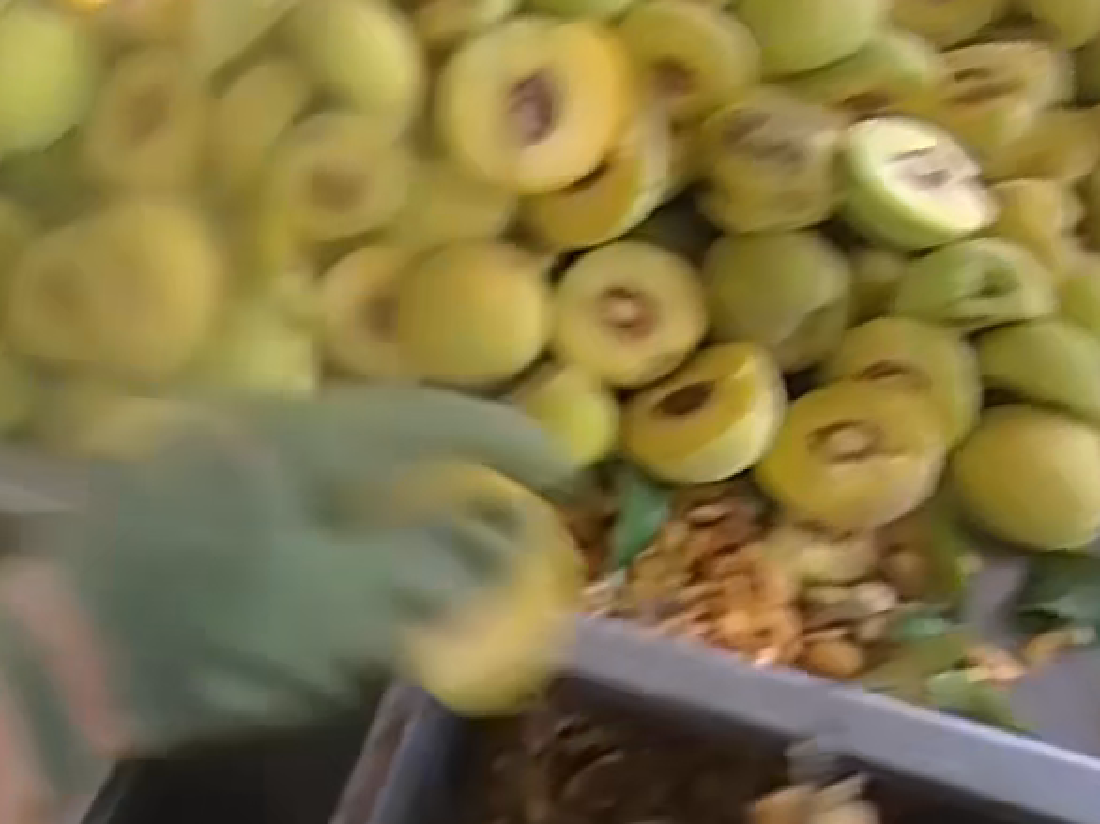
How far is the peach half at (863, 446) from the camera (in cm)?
43.2
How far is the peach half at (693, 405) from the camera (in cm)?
44.4
